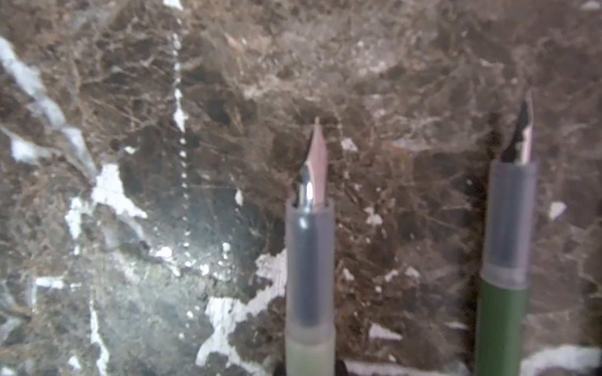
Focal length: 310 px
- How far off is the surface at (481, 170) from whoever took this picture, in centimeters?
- 8.6 centimeters.
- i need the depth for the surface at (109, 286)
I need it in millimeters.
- It's about 98 millimeters away.
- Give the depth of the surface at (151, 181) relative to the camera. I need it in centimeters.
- 9.1 centimeters.
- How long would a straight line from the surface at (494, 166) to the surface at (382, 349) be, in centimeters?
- Approximately 6.1 centimeters.
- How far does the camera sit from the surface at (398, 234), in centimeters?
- Maybe 9.0 centimeters.
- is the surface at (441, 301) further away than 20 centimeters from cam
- no
